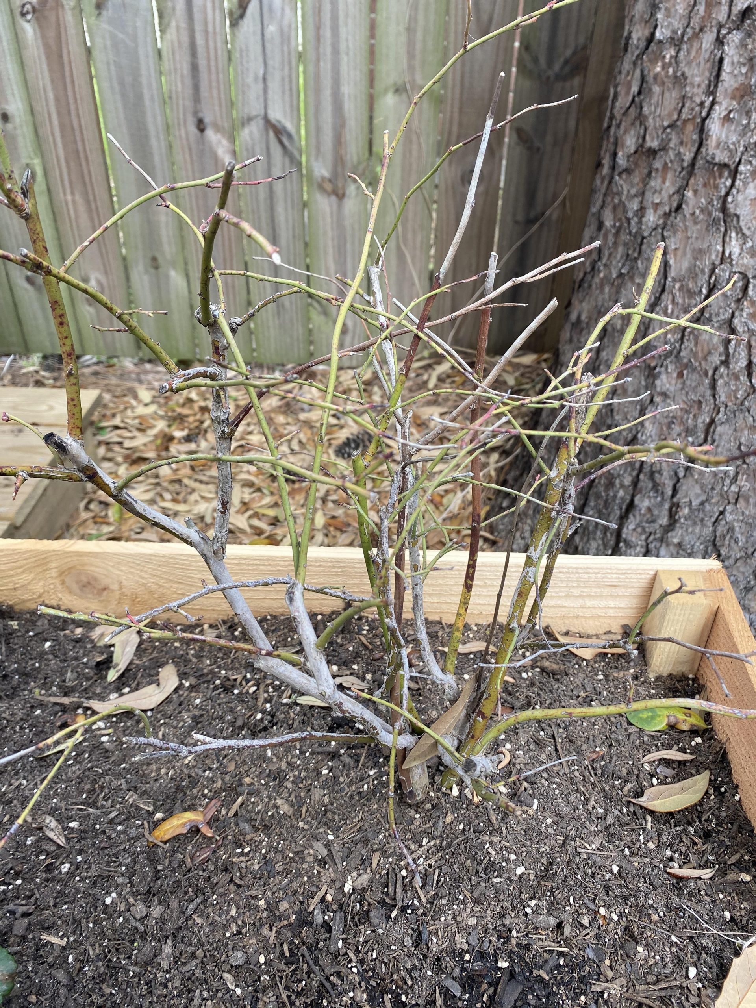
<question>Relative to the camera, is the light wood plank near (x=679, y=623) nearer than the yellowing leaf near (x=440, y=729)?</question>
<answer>no</answer>
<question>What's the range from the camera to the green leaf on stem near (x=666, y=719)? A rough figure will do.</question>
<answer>36 in</answer>
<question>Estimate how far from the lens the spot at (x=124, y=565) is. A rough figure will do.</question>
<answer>40 in</answer>
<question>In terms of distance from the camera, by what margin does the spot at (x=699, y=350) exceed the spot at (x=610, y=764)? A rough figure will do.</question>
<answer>9 in</answer>
